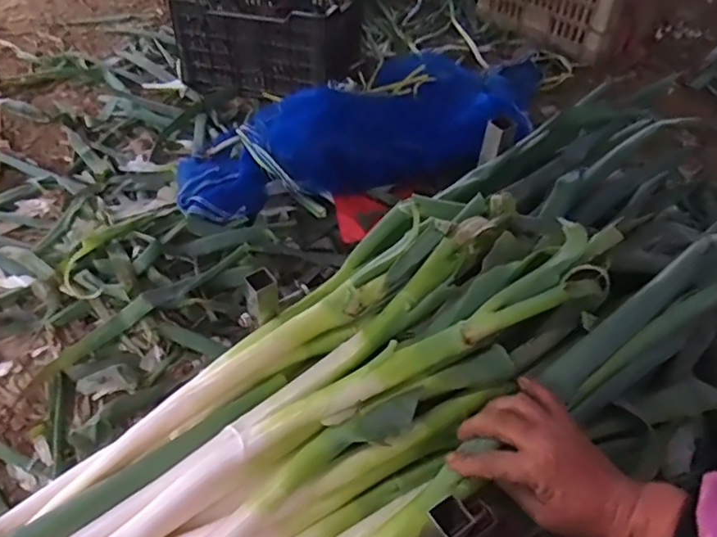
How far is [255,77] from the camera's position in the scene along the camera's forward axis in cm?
156.8

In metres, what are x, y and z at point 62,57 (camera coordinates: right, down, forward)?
(-0.907, -0.647, 1.708)

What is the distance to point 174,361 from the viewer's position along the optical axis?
992 mm

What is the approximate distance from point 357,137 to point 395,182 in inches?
5.36

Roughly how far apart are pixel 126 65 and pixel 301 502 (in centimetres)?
158.6

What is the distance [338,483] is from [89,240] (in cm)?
81.5

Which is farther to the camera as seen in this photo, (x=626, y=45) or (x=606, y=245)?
(x=626, y=45)

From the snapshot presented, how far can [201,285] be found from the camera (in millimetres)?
1072

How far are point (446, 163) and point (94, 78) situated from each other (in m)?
1.082

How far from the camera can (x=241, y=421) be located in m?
0.510

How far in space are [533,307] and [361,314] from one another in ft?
0.530

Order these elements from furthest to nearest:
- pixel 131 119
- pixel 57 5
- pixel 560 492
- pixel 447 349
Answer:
1. pixel 57 5
2. pixel 131 119
3. pixel 447 349
4. pixel 560 492

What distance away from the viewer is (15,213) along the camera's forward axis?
122.7 centimetres

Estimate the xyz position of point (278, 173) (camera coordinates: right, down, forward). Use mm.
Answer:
(-174, -206, 1229)

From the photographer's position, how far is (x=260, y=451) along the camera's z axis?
1.580 ft

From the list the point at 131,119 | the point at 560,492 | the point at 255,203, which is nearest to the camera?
the point at 560,492

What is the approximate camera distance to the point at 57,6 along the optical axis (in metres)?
2.103

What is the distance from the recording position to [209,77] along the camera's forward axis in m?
1.606

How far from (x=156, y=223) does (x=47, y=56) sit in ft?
3.072

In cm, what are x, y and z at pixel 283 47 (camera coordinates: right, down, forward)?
(-19.9, -58.7, 151.8)

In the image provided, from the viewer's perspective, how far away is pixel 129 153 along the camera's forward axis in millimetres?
1406

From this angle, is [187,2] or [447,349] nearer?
[447,349]

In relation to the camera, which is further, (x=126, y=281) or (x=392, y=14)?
(x=392, y=14)
